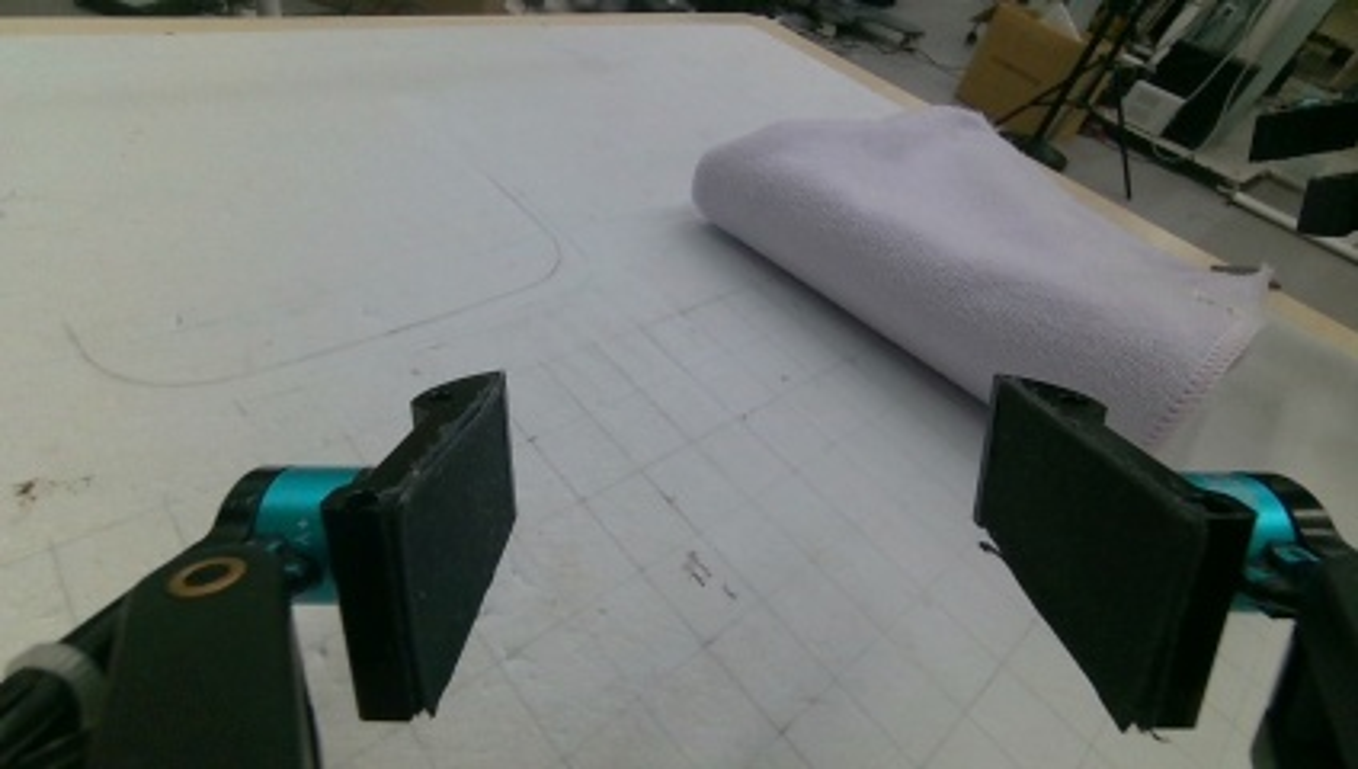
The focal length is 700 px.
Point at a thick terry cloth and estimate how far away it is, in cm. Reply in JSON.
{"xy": [898, 206], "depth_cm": 25.6}
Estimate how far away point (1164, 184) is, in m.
2.603
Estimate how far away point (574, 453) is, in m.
0.189
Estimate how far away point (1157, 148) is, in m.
2.783
